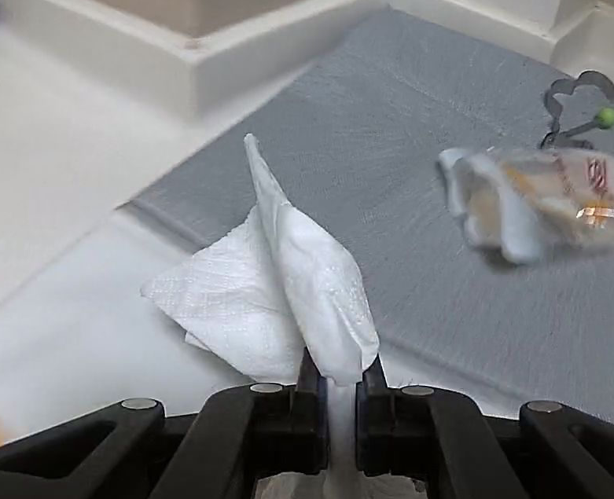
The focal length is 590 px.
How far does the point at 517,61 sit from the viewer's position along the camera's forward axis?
41.8cm

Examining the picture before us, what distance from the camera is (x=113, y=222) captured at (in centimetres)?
28.9

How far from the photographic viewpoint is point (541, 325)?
0.26 meters

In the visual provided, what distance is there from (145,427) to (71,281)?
19.0cm

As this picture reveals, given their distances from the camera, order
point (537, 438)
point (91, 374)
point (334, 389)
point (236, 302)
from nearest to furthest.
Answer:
point (537, 438) → point (334, 389) → point (236, 302) → point (91, 374)

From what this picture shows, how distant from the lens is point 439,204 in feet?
1.04

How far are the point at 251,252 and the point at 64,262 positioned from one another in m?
0.14

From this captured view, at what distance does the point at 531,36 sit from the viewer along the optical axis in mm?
417

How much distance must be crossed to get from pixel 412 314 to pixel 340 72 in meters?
0.20

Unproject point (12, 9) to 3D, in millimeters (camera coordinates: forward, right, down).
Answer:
(453, -270, -213)

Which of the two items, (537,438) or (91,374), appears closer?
(537,438)

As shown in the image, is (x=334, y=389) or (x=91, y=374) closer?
(x=334, y=389)

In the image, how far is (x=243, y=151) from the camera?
0.34 meters

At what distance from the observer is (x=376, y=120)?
36.3 cm

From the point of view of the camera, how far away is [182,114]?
1.182 feet

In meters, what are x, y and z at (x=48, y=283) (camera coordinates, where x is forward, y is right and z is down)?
(0.256, -0.121, 0.017)

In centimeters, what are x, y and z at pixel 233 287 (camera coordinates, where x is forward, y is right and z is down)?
(16.4, -2.1, 1.1)

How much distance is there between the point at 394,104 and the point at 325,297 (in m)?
0.26

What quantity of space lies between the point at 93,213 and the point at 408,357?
185 mm

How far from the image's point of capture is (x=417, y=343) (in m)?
0.25

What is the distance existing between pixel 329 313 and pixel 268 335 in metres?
0.03

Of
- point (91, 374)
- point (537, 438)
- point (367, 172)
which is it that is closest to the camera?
point (537, 438)

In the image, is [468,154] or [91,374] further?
[468,154]
